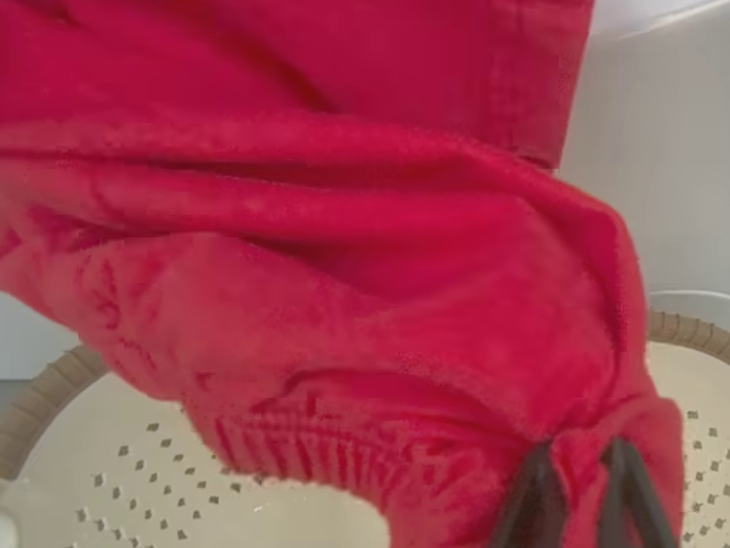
The point at [685, 334]: less than 110 mm from camera?

nope

Tell me how far into the scene the point at [599, 75] sits, measured from the camera. Roughly is fine. Answer in a sentence.

Relative to the camera, the point at [599, 75] sits at a depth of 167 mm.

Which lies at the greater depth: the point at [606, 113] or the point at [675, 284]? Answer in a sentence.

Of the point at [606, 113] and the point at [675, 284], the one sitting further away is the point at [675, 284].

What distance separates the point at [675, 284] from the point at [599, 75]? Roughly is fine. Answer in a sentence.

The Euclidean distance from the point at [675, 284] to the point at [599, 75] measures 116 mm.

What is the true 3D distance from the point at [606, 113] to the point at [685, 334]? Roughly is fine. Answer in a sentence.

The real-world distance between the point at [606, 113] and the point at [685, 334] is approximately 82 mm.

